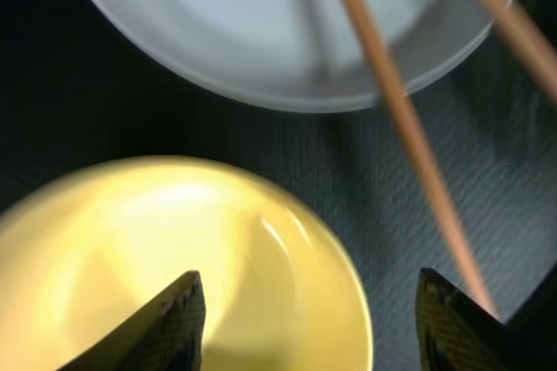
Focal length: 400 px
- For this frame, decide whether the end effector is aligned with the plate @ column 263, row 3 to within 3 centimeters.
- nope
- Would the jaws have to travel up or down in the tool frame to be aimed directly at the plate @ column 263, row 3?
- up
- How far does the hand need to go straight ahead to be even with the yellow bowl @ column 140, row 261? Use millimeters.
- 50 millimeters
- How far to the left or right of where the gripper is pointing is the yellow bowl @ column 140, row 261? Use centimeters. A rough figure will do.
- left 7 centimeters
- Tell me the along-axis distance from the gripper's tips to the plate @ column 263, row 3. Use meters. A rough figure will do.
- 0.10 meters
